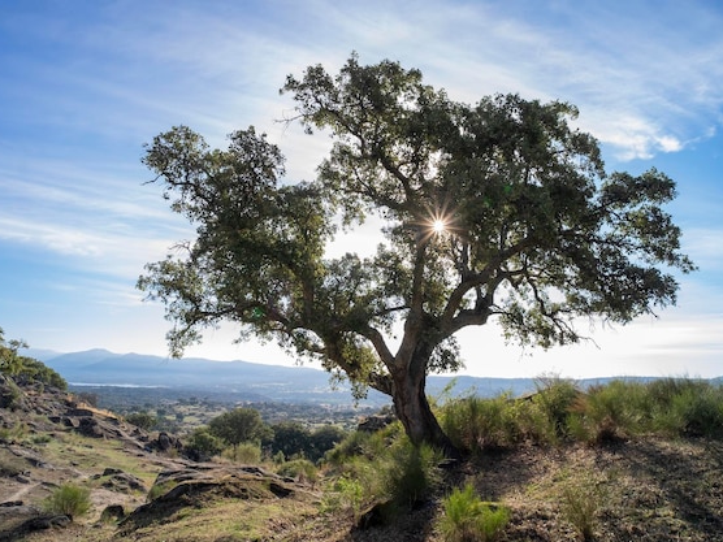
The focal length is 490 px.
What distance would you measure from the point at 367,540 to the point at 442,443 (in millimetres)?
5210

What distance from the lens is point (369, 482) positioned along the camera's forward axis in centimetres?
962

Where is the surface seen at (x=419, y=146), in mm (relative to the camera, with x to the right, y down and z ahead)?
(1601, -3482, 13585)

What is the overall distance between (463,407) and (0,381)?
6509 cm

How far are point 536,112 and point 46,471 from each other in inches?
1250

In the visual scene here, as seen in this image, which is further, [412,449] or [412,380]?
[412,380]

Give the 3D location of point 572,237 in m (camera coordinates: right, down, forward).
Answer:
(5.29, -0.85, 12.34)

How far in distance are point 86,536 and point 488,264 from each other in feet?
41.0

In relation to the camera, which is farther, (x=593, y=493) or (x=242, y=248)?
(x=242, y=248)

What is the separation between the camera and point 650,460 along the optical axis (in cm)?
934

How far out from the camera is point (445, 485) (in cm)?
1010

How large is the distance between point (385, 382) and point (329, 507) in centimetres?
418

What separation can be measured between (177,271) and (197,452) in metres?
50.4

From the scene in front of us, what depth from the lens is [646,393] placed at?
13396 millimetres

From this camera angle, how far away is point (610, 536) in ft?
21.5

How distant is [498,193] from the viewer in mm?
10909

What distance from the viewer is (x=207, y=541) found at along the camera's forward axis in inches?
362

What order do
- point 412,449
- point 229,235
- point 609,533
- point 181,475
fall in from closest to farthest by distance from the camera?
point 609,533 < point 412,449 < point 229,235 < point 181,475

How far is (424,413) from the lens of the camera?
1361cm

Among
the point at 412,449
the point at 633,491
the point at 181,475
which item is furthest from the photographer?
the point at 181,475

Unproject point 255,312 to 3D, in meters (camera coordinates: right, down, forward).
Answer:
(-2.97, 1.16, 13.49)

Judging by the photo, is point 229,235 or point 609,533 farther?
point 229,235

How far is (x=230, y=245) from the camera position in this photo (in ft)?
40.0
